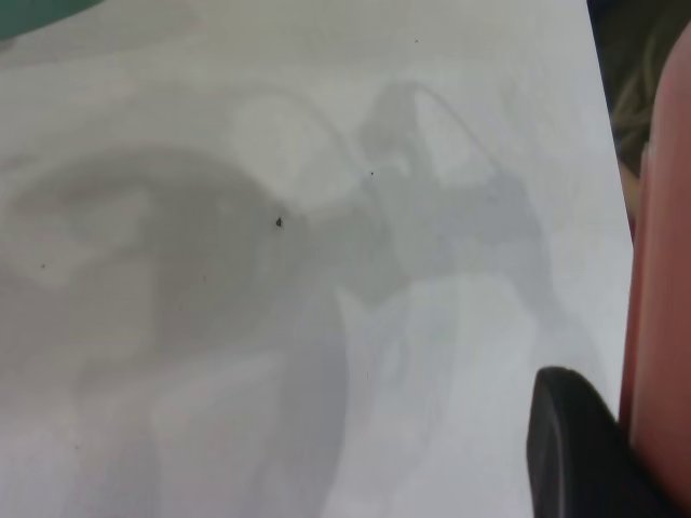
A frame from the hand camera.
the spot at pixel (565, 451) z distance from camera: 98 mm
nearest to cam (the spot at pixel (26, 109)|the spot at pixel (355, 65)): The spot at pixel (26, 109)
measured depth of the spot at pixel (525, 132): 232 mm
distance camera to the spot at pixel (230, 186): 165 mm
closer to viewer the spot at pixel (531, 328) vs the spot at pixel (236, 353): The spot at pixel (236, 353)
